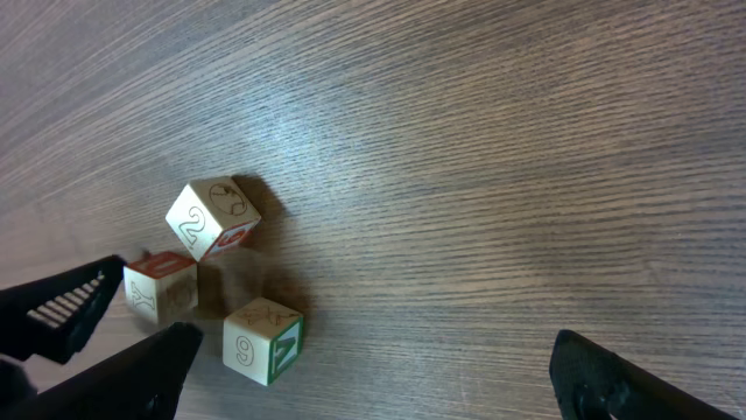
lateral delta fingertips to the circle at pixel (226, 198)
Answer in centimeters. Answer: 7.4 left
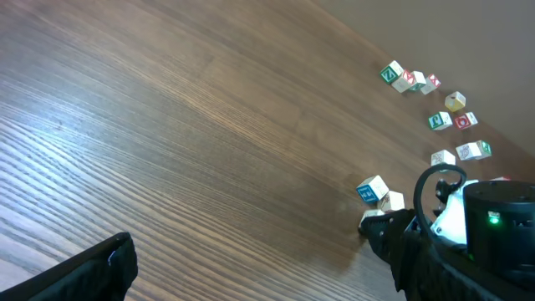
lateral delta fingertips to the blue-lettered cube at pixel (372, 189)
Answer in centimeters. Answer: 15.5 right
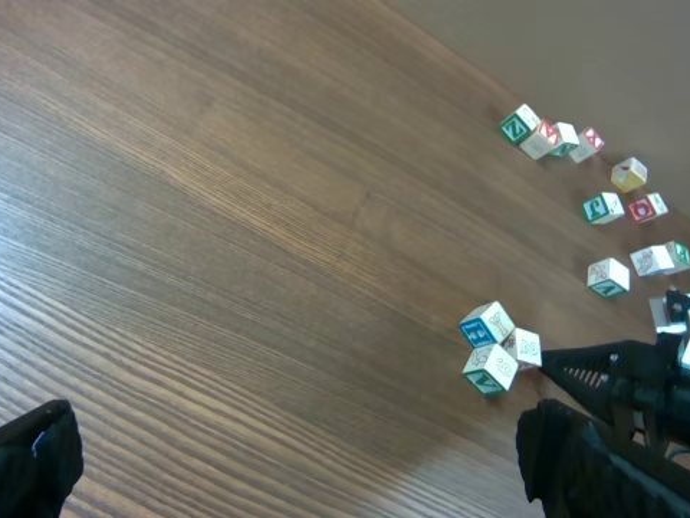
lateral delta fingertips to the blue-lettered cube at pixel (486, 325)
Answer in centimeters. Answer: 15.5 right
